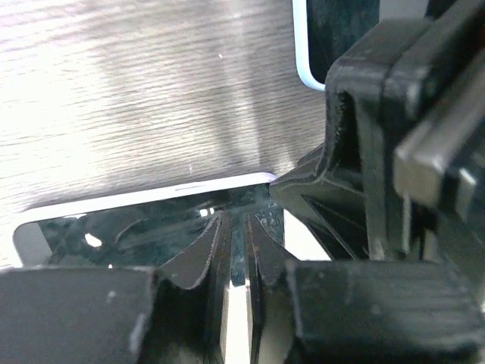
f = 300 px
(1) Scanning the photo from top to bottom, do you reach the blue-rimmed slab at (314, 31) before the lavender-rimmed slab at (114, 228)?
Solution: yes
(2) Looking from the camera, where would a wedge on the lavender-rimmed slab at (114, 228) stop it from drifting sideways into the blue-rimmed slab at (314, 31), right or left?
Solution: right
(3) Seen from the wrist camera, if the arm fetches the lavender-rimmed slab at (114, 228) and brings it back to the gripper's starting point, is the trip out a move to the left?
Solution: yes
